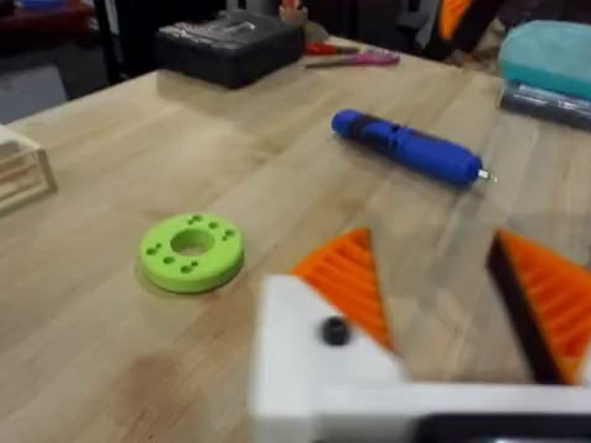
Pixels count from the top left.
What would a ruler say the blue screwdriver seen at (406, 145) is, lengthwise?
216 millimeters

